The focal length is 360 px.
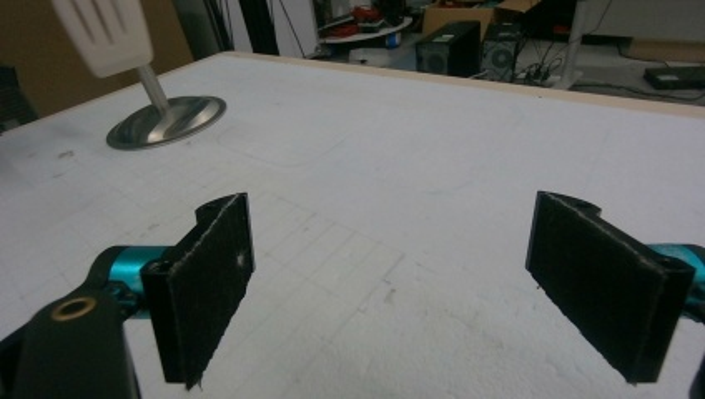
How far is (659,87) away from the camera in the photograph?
1.608 m

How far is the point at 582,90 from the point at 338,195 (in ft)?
6.084

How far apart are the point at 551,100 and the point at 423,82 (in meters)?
0.149

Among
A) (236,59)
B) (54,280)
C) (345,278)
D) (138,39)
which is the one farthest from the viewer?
(236,59)

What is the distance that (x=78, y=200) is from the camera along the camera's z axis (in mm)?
332

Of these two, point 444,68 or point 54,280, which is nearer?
point 54,280

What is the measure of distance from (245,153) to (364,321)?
232mm

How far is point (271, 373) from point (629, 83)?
2103 mm

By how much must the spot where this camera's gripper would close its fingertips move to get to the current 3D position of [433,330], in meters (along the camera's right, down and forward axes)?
(0.032, 0.059, 0.069)

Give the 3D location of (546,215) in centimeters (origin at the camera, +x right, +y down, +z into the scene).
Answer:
(5.0, 0.4, 9.2)

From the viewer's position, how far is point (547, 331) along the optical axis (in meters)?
0.172

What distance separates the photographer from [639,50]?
1.804 metres

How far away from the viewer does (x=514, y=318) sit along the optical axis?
0.180m

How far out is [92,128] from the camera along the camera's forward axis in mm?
479

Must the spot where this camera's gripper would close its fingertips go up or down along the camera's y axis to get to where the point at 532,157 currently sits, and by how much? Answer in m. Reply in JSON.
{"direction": "up", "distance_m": 0.040}

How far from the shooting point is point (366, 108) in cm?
40.7

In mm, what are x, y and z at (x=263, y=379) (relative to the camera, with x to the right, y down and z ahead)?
(-43, 87, 173)

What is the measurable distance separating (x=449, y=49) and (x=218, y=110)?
1399mm

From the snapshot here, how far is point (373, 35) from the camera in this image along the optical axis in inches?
109.90

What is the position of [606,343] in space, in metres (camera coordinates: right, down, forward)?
(0.051, 0.029, 0.072)

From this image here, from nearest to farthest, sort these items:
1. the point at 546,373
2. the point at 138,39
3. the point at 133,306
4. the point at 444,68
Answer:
the point at 133,306 < the point at 546,373 < the point at 138,39 < the point at 444,68

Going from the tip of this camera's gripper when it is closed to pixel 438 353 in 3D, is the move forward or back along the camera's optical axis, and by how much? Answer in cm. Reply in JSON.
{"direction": "forward", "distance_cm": 5.9}

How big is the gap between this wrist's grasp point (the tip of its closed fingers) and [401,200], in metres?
0.157

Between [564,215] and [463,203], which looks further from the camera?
[463,203]

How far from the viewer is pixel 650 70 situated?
1.688 metres

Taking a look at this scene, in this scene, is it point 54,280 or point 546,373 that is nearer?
point 546,373

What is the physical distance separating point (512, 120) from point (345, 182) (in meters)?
0.175
